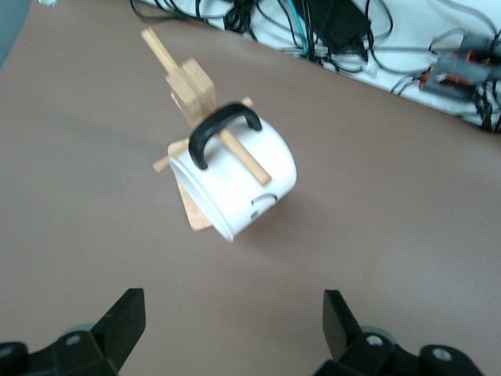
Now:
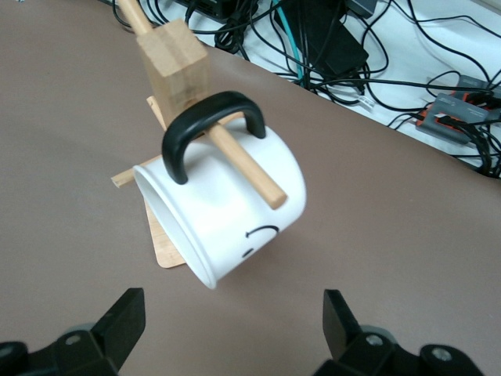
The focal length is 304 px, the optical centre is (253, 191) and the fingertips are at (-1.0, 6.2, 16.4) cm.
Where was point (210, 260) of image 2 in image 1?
[227, 222]
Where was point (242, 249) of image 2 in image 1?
[250, 212]
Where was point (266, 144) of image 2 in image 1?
[261, 136]
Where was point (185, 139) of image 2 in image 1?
[204, 139]
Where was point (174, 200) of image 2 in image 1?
[199, 182]
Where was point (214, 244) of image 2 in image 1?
[230, 210]
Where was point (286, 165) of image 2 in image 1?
[278, 150]
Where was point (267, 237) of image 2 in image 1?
[268, 202]
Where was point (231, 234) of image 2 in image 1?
[240, 202]
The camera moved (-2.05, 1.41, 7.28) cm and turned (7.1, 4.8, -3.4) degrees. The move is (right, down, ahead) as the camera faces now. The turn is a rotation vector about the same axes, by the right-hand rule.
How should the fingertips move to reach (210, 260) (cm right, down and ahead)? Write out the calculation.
Same point in image 1: (227, 222)
Lens distortion: small
Corrected for the turn = (227, 222) rotated by (-7.1, -4.8, 3.4) degrees = (197, 259)
Parallax in x = 197 - 210 = -13 px
Pixels from centre = 197 - 253 = -56 px
Depth = (focal length × move right - pixels from centre × move ahead) / parallax = (304 × (-2.05) - (-56) × 7.28) / (-13) = (-623.2 - (-407.68)) / (-13) = -215.52 / (-13) = 16.6 cm
Right of the camera = (x - centre x) × depth / focal length = (210 - 253) × 16.6 / 304 = -2.3 cm
Down from the camera = (y - centre y) × depth / focal length = (260 - 191) × 16.6 / 304 = 3.8 cm
Offset = (right, down, depth) - fingertips = (-2.3, 3.8, 16.6) - (-1.0, 6.2, 16.4) = (-1.3, -2.4, 0.2) cm
Is that point where the fingertips would close? no
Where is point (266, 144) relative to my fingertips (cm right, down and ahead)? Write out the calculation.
Same point in image 1: (261, 136)
Lens distortion: small
Corrected for the turn = (261, 136) rotated by (-7.1, -4.8, 3.4) degrees = (238, 174)
Parallax in y = 174 - 144 = 30 px
Pixels from centre = 174 - 191 = -17 px
Depth = (focal length × move down - pixels from centre × move ahead) / parallax = (304 × 1.41 - (-17) × 7.28) / 30 = (428.64 - (-123.76)) / 30 = 552.4 / 30 = 18.4 cm
Right of the camera = (x - centre x) × depth / focal length = (266 - 253) × 18.4 / 304 = 0.8 cm
Down from the camera = (y - centre y) × depth / focal length = (144 - 191) × 18.4 / 304 = -2.8 cm
Offset = (right, down, depth) - fingertips = (0.8, -2.8, 18.4) - (-1.0, 6.2, 16.4) = (1.8, -9.0, 2.0) cm
Is that point where the fingertips would close? no
